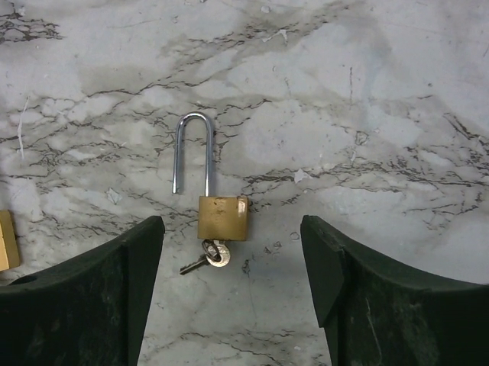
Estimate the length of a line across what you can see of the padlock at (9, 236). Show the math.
True size ~ 3.6 cm
Edge pixels: (9, 214), (9, 268)
Apparent size = 268 - 214 = 54 px
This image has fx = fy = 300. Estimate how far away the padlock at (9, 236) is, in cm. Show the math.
Depth = focal length * true size / apparent size = 300 * 3.6 / 54 = 20.0 cm
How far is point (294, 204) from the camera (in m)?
0.186
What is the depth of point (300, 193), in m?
0.186
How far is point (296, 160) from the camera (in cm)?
18.6
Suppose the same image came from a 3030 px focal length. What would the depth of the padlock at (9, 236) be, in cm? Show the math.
Depth = focal length * true size / apparent size = 3030 * 3.6 / 54 = 202.0 cm
